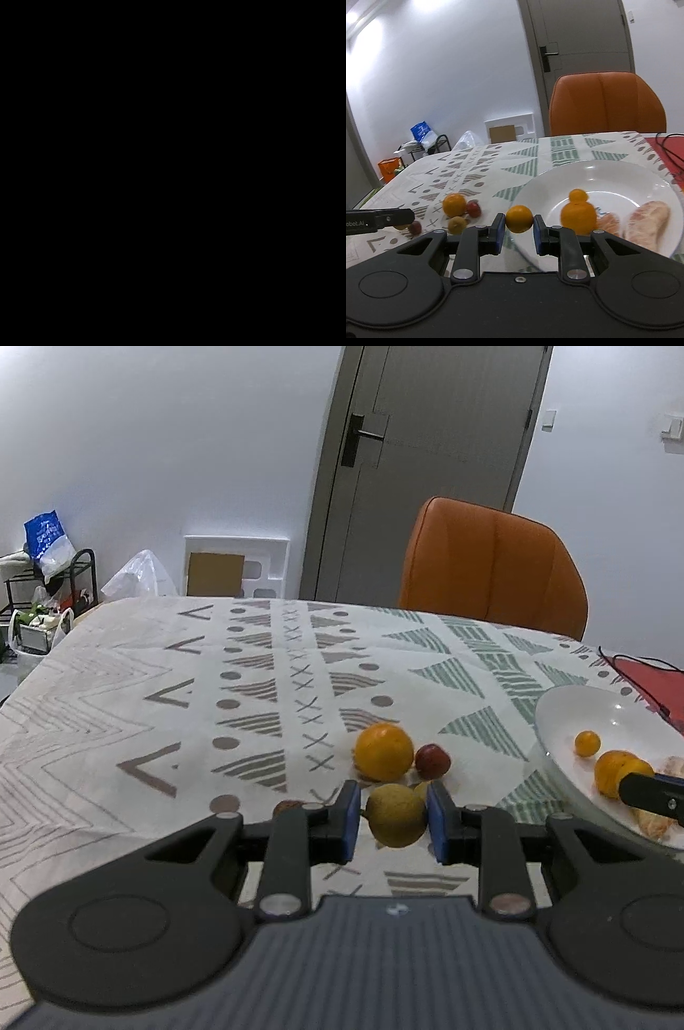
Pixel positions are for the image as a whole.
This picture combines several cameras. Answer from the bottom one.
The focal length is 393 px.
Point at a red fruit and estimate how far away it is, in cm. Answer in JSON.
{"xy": [433, 762], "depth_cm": 26.6}
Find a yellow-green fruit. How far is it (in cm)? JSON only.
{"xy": [396, 815], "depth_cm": 13.3}
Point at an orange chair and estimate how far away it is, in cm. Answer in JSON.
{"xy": [493, 567], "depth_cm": 81.3}
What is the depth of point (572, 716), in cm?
34.8
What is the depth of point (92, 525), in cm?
122.7
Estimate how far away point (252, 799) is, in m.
0.223
